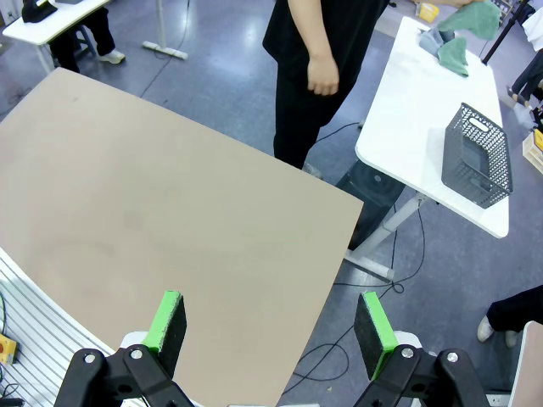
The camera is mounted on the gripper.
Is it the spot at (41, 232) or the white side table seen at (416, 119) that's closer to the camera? spot at (41, 232)
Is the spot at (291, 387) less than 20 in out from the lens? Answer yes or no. no
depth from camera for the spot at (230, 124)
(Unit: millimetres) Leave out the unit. 1978
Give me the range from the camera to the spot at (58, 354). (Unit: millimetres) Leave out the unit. 611
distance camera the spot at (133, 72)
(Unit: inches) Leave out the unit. 83.6
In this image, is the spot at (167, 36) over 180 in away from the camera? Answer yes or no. no
